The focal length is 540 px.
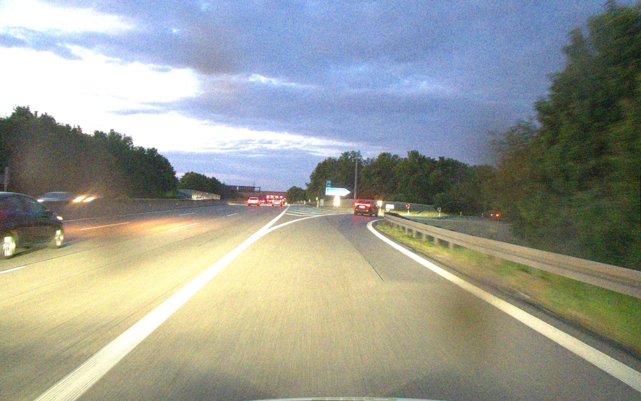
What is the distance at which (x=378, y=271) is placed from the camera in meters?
11.2

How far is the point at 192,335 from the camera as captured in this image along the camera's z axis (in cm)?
584

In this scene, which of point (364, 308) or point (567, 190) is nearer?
point (364, 308)

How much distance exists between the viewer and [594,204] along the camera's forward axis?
49.2ft

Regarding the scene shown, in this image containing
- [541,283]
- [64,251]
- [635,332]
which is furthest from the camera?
[64,251]

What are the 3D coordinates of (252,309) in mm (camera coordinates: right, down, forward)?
(-982, 1431, 7195)

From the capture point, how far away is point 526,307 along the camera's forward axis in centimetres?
761

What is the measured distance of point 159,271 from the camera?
35.1 feet

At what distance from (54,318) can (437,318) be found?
4.72 m

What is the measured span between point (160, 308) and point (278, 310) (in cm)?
155

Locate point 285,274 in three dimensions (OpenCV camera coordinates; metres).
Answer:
(-0.77, 1.42, 10.47)

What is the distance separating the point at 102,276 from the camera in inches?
386

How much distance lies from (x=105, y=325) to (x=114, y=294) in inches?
75.5

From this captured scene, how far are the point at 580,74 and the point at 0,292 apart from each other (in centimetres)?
1798

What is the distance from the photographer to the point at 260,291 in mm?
8533

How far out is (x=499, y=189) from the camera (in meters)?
27.8

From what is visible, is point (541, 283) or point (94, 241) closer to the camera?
point (541, 283)

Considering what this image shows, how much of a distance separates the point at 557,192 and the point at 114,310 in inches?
657

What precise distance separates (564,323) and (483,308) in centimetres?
115

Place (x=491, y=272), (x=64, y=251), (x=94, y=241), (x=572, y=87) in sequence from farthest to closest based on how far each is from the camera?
1. (x=572, y=87)
2. (x=94, y=241)
3. (x=64, y=251)
4. (x=491, y=272)

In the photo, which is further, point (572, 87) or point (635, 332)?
point (572, 87)

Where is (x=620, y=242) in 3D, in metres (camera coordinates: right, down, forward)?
(7.55, 1.09, 13.80)

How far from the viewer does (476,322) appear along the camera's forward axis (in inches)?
262
